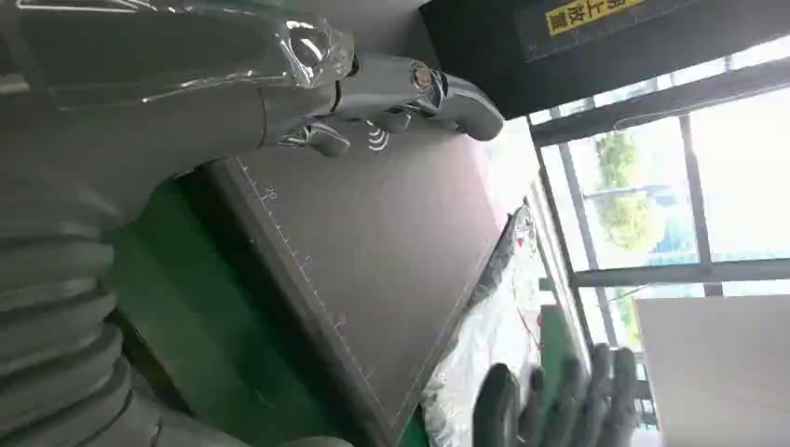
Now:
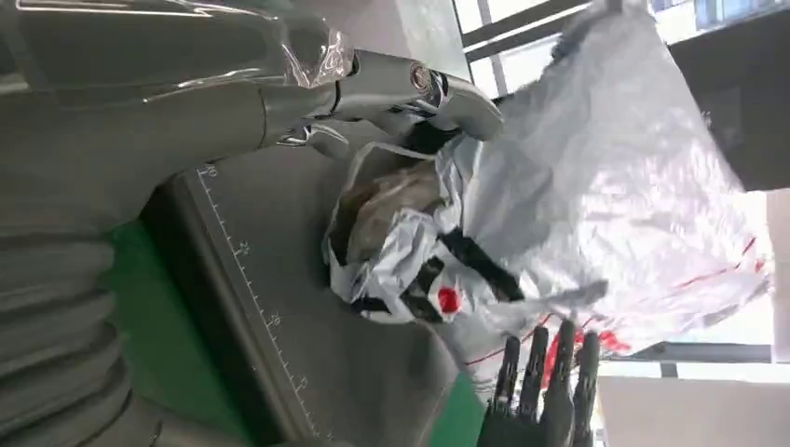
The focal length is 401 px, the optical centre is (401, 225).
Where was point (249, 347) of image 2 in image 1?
[245, 221]
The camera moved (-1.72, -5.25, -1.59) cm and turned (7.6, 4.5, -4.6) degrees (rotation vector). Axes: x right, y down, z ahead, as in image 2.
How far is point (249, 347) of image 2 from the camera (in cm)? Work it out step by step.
In image 1: (245, 221)
Lens distortion: small
Without the rotation = (245, 221) rotated by (-7.6, -4.5, 4.6) degrees = (205, 261)
Parallax in y = 261 - 347 = -86 px
Pixels from centre = 261 - 225 = 36 px
Depth = (focal length × move down - pixels from centre × move ahead) / parallax = (401 × (-5.25) - 36 × (-1.59)) / (-86) = (-2105.25 - (-57.24)) / (-86) = -2048.01 / (-86) = 23.8 cm
